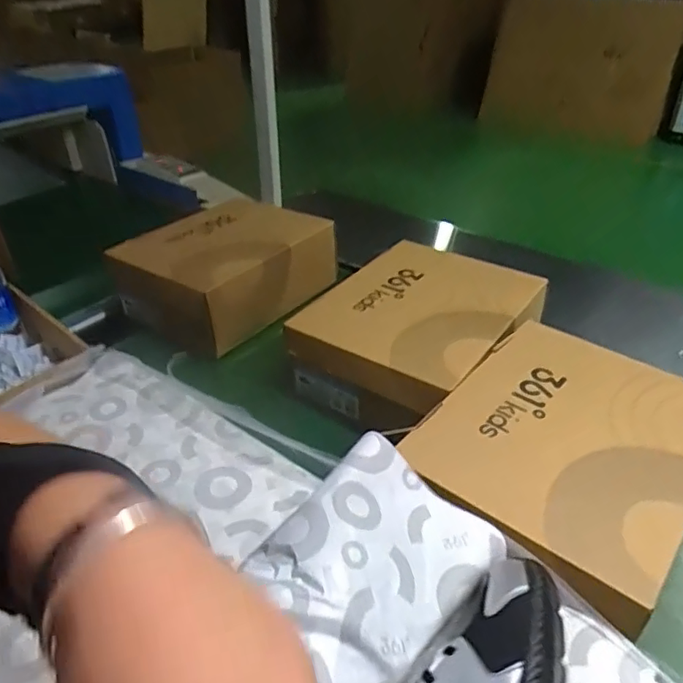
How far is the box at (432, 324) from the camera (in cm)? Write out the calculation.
Edges: (296, 390), (546, 280)
Actual size ≈ 36.5 cm
Apparent size = √((546 − 296)² + (390 − 280)²) = 273 px
Focal length ≈ 570 px
Depth = focal length × actual size ÷ apparent size = 570 × 36.5 ÷ 273 = 76.2 cm
